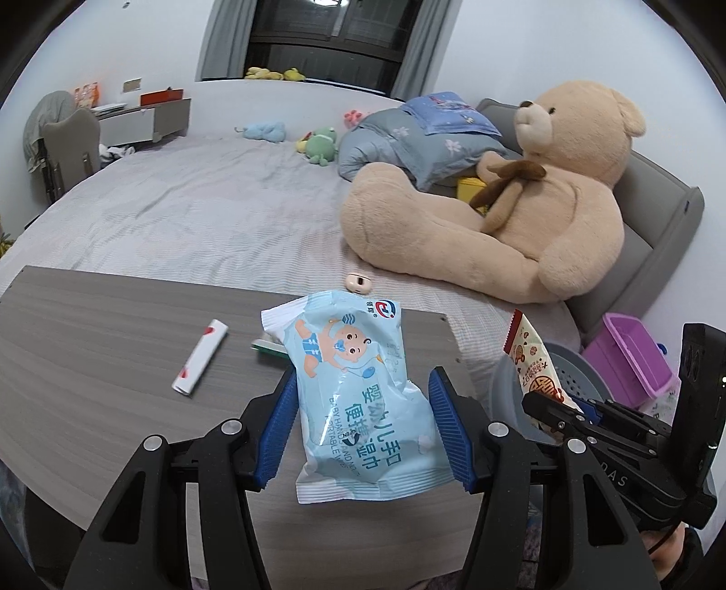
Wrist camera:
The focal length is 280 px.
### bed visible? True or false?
True.

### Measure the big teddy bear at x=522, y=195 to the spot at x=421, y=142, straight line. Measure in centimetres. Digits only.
45.7

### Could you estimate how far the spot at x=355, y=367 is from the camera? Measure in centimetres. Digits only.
11.4

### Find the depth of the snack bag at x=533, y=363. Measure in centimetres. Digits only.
17.8

